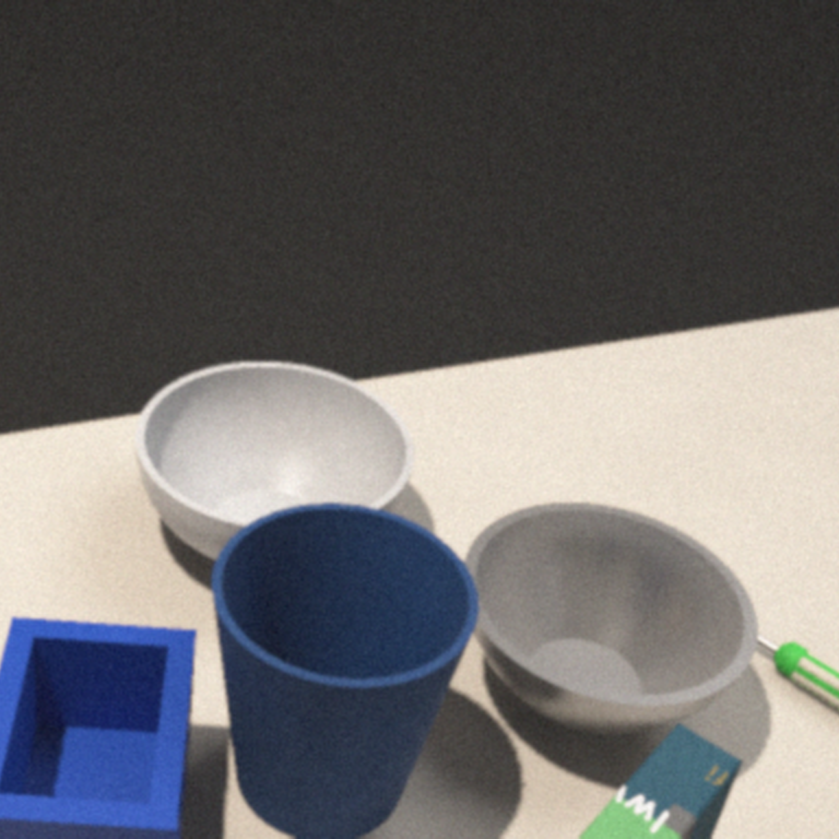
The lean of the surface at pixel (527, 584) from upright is 35 degrees.
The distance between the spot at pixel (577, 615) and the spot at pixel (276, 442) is 0.151 metres.
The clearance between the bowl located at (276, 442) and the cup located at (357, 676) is 0.038 metres.
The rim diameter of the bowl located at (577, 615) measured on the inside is 0.095 metres.
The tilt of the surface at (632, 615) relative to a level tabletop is 50 degrees.
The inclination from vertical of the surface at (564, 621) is 44 degrees.
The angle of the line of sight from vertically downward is 55 degrees.
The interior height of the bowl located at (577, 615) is 0.043 metres.
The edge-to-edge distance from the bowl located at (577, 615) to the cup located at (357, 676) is 0.022 metres.
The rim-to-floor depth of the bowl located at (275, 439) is 0.045 metres.
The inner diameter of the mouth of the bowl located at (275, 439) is 0.105 metres.
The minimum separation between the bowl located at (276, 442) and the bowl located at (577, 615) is 0.037 metres.
